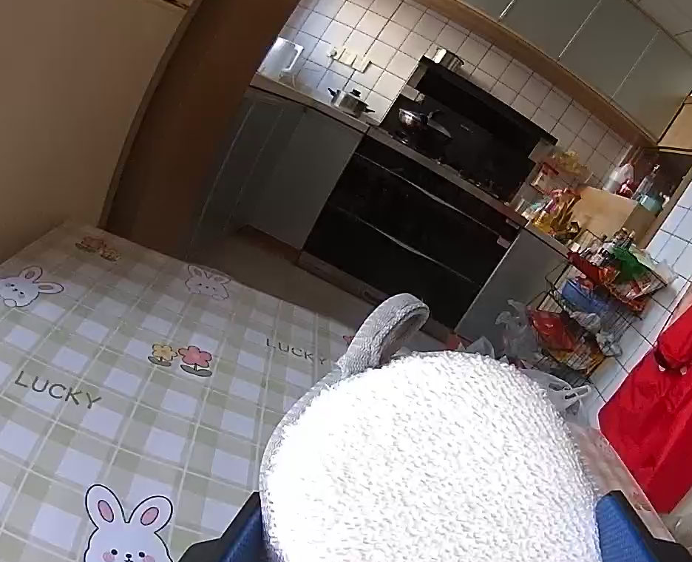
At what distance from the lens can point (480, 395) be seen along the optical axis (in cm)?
11.5

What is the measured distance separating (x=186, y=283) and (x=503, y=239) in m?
1.88

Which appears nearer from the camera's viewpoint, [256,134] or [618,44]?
[256,134]

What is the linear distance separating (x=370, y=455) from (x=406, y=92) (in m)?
2.67

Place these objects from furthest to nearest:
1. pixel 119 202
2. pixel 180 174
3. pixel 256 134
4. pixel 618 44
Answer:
pixel 618 44
pixel 256 134
pixel 180 174
pixel 119 202

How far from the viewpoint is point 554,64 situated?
2.15 metres

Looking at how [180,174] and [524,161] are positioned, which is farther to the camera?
[524,161]

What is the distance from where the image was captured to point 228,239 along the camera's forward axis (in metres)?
2.23

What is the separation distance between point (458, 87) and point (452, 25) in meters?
0.46

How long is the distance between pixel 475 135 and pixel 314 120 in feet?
3.13

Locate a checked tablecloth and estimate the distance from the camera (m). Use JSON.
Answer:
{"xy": [68, 354], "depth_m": 0.419}

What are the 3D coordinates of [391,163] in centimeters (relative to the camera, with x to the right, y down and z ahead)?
(20.4, -58.4, 219.0)

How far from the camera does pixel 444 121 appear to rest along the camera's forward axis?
249.1 cm

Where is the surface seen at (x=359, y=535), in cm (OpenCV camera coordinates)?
(0.1, 5.8, 9.4)

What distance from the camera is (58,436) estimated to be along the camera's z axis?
326mm

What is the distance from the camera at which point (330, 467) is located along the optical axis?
0.11 meters

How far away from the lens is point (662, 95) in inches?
80.59

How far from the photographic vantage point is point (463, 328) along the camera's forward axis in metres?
2.35
